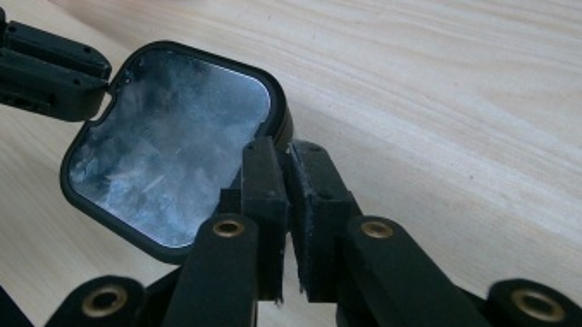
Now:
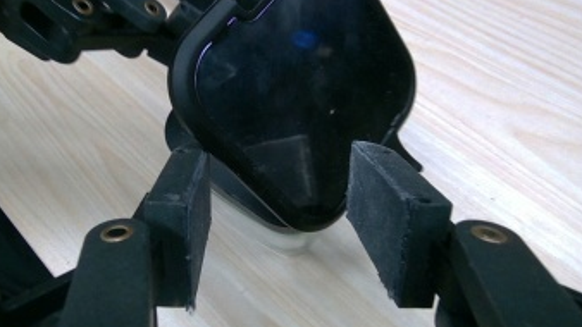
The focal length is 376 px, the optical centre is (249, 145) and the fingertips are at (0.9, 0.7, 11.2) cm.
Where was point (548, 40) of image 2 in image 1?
out of view
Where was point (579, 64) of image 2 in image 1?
[555, 1]
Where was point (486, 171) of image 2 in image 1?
[460, 146]
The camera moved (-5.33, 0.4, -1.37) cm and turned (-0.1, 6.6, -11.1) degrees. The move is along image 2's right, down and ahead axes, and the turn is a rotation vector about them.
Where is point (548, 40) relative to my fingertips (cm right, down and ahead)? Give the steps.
Match in image 1: out of view, so can't triangulate
Depth ≈ 24.5 cm
Right of the camera ≈ 19.8 cm
Down from the camera ≈ -7.0 cm
Offset = (right, down, depth) - fingertips = (19.8, -7.0, 24.5) - (0.9, 0.7, 11.2) = (18.9, -7.7, 13.3) cm
Is that point where the fingertips would close? no
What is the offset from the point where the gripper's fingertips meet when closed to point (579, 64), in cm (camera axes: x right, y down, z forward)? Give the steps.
Match in image 1: (555, 1)
Lens distortion: small
Without the rotation = (555, 1) rotated by (0.1, -6.6, 11.1) degrees = (509, 65)
Parallax in x = 509 - 579 = -70 px
Pixels from centre = 509 - 249 = 260 px
Depth = (focal length · move right - pixels from centre · move ahead) / parallax = (376 · (-5.33) - 260 · (-1.37)) / (-70) = (-2004.08 - (-356.2)) / (-70) = -1647.88 / (-70) = 23.5 cm
Right of the camera ≈ 20.9 cm
Down from the camera ≈ -5.1 cm
Offset = (right, down, depth) - fingertips = (20.9, -5.1, 23.5) - (0.9, 0.7, 11.2) = (20.0, -5.8, 12.3) cm
Is that point where the fingertips would close? no
